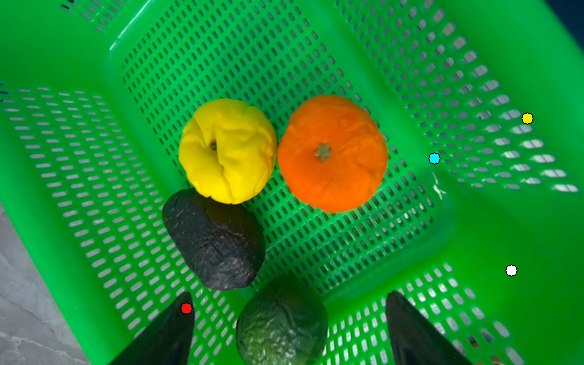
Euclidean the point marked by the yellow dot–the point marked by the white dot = 8.3 cm
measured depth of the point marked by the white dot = 13.2 cm
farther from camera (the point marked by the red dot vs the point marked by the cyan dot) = the point marked by the cyan dot
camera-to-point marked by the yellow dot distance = 9.4 cm
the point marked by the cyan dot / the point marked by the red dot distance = 17.5 cm
